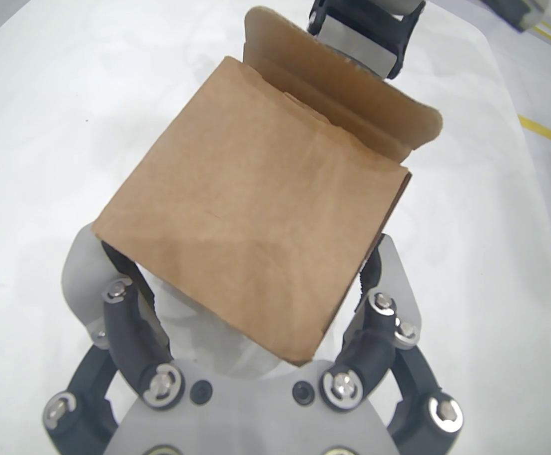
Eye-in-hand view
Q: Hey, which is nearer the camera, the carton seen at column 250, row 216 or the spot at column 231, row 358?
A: The carton seen at column 250, row 216
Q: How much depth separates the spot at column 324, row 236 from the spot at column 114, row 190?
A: Approximately 59 millimeters
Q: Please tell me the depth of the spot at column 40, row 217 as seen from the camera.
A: Approximately 131 millimeters
